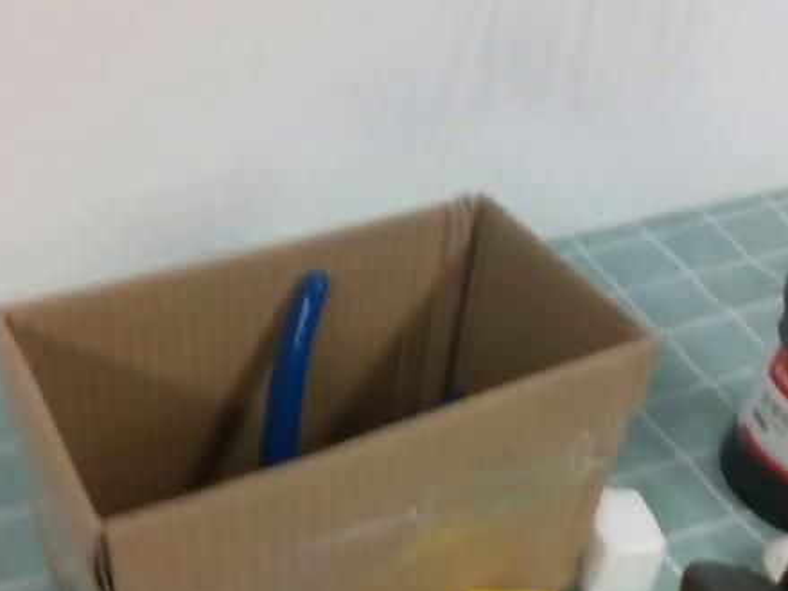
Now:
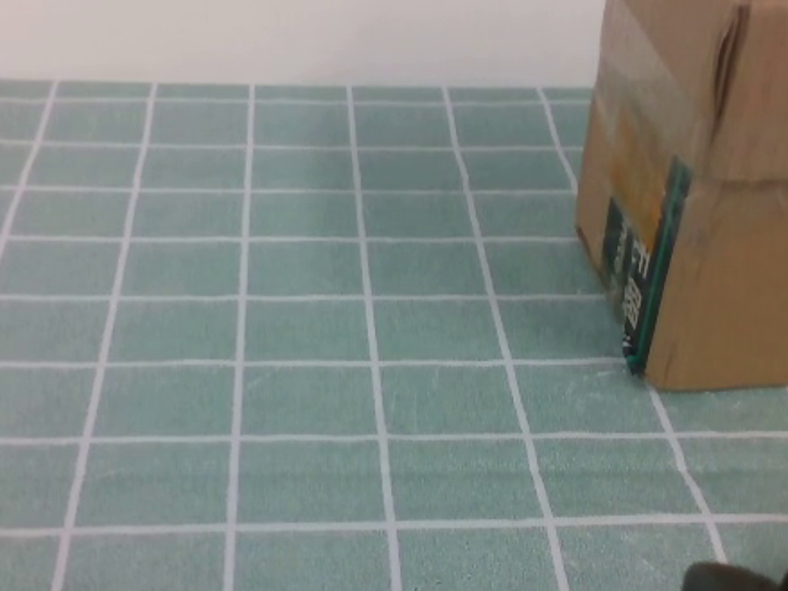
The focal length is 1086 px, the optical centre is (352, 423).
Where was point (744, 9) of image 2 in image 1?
[103, 537]
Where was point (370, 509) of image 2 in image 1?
out of view
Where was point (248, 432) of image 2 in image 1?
out of view
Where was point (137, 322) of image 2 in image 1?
out of view
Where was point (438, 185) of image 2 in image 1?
out of view
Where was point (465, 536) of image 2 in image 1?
out of view
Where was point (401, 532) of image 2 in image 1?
out of view
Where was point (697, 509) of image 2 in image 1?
out of view
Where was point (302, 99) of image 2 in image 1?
out of view
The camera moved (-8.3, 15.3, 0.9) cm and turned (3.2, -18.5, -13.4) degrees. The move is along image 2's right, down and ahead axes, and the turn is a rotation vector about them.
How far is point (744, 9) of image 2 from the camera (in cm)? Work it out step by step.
Same point in image 1: (103, 537)
Lens distortion: small
Without the rotation = (103, 537) rotated by (-3.2, 18.5, 13.4) degrees = (428, 576)
Parallax in y = 576 - 9 = 567 px
Pixels from centre = 576 - 423 = 153 px
Depth = (focal length * move down - pixels from centre * move ahead) / parallax = (1086 * 15.3 - 153 * 0.9) / 567 = (16615.8 - 137.7) / 567 = 16478.1 / 567 = 29.1 cm
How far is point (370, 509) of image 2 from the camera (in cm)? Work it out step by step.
Same point in image 1: out of view, so can't triangulate
Estimated depth: about 33.8 cm
